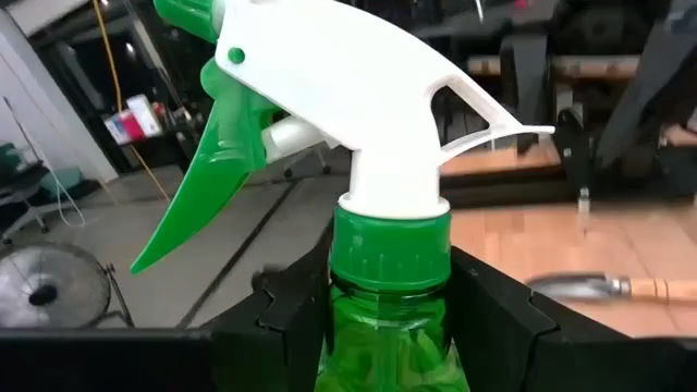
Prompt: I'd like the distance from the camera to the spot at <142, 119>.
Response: The camera is 81.1 inches from the spot at <142, 119>.

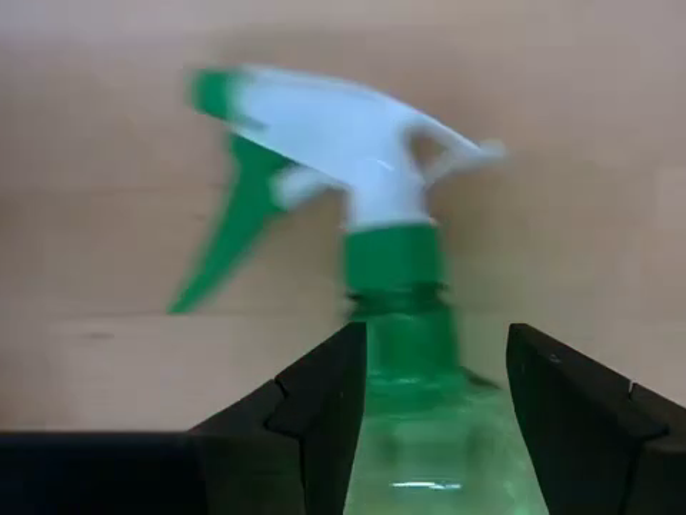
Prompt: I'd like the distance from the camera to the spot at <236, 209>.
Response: The camera is 6.1 inches from the spot at <236, 209>.

